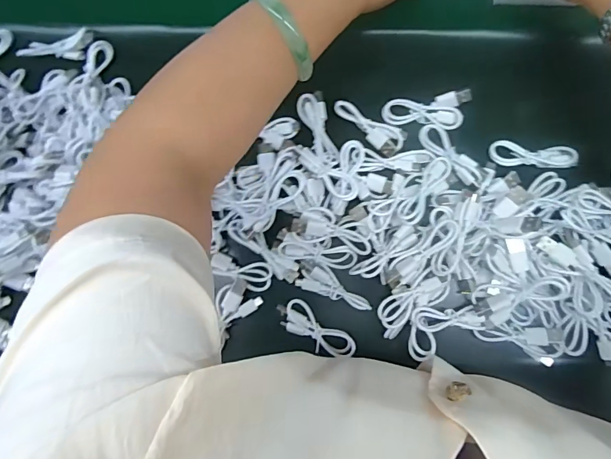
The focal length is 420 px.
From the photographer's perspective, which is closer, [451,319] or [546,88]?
[451,319]

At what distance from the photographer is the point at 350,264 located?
375mm

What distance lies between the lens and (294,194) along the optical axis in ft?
1.212

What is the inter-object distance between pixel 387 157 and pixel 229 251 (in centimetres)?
17.5

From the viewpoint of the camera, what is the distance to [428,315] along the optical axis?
34.7 cm

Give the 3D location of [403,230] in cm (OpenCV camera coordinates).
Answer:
(8.2, 0.1, 34.9)

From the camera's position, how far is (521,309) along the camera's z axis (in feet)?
1.171

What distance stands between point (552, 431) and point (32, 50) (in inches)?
21.48

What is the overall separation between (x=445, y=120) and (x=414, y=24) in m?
0.162

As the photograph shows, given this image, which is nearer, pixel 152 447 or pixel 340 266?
pixel 152 447

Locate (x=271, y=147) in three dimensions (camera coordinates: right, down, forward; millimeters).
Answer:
(-31, -76, 390)

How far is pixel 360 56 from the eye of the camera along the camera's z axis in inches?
18.49

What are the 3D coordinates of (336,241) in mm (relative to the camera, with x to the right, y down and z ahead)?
(28, 11, 384)

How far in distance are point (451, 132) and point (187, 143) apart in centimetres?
24.6

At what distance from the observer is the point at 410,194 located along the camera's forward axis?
362 mm

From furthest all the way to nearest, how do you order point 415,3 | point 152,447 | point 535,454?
point 415,3
point 535,454
point 152,447

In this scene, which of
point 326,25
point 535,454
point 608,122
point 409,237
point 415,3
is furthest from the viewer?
point 415,3

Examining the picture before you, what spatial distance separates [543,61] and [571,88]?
3.9 cm

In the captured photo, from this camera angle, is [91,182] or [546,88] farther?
[546,88]

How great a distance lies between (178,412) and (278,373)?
0.084 m

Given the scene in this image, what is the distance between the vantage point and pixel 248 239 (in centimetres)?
38.1

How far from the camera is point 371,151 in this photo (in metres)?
0.376

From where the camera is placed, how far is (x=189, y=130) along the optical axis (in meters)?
0.243
